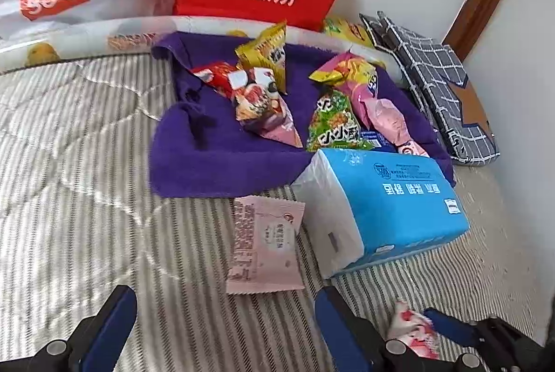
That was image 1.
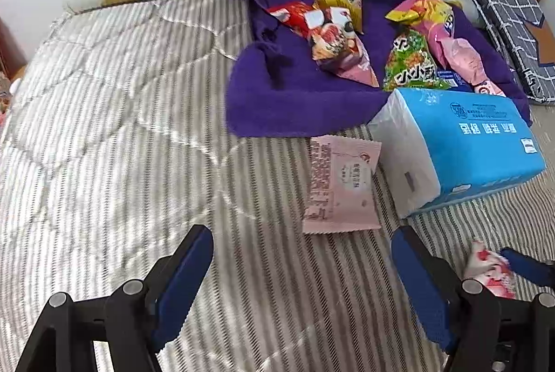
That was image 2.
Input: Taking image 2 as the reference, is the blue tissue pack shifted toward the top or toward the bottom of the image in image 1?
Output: toward the bottom
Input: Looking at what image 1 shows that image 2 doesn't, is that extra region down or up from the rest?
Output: up
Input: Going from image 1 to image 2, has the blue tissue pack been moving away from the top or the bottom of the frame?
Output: the bottom
